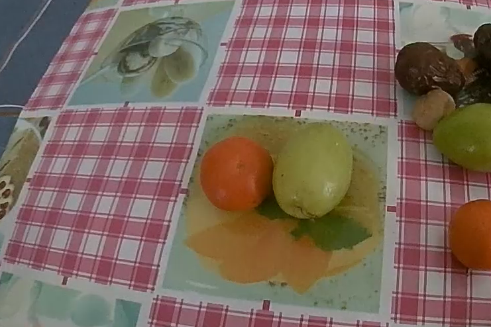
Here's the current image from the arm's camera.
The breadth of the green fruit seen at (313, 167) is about 0.04 metres.
